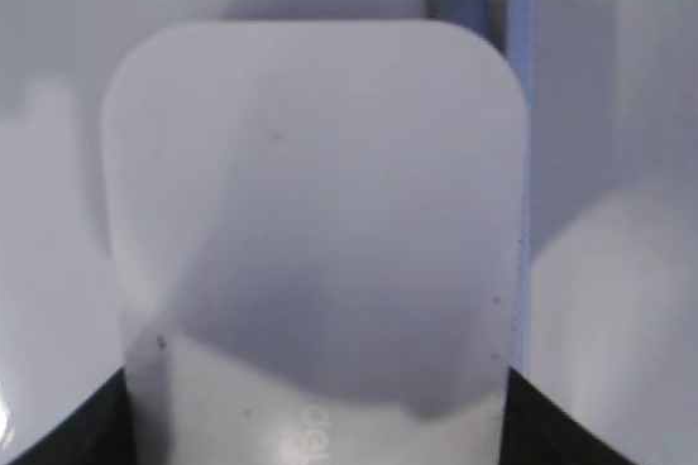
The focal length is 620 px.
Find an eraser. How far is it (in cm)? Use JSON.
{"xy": [311, 239], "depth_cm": 9.5}
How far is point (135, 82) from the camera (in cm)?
8.9
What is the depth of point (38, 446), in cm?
8.7
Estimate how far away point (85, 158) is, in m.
0.13
